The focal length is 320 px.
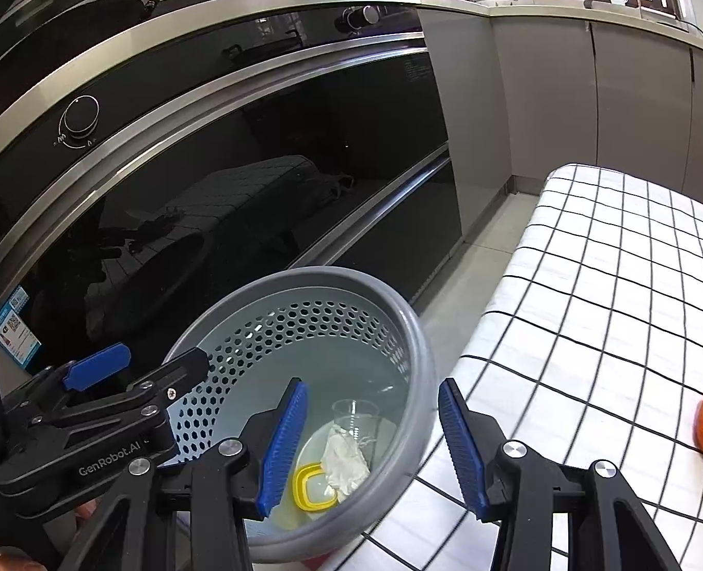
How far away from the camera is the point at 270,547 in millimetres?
130

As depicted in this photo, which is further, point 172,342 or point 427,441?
point 172,342

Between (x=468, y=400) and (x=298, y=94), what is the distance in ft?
1.432

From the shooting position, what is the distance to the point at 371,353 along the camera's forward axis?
13.15 inches

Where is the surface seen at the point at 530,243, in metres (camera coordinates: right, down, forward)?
(0.178, -0.045, 0.282)

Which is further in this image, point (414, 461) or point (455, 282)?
point (455, 282)

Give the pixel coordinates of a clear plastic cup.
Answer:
(355, 416)

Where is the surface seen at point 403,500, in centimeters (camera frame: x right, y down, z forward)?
(2.9, 12.4, 15.2)

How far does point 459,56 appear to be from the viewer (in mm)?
648

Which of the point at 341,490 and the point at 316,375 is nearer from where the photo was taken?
the point at 341,490

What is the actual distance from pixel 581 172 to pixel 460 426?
1.491ft

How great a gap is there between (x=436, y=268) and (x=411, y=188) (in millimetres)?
261

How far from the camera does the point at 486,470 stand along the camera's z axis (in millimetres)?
65

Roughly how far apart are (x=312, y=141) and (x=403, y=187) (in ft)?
0.855

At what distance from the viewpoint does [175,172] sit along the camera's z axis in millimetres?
314

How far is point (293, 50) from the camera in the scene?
0.362m

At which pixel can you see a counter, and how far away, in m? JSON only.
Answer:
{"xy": [628, 282], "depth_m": 0.205}

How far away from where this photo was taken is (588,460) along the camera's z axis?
0.127m

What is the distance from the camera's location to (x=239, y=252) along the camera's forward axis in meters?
0.411
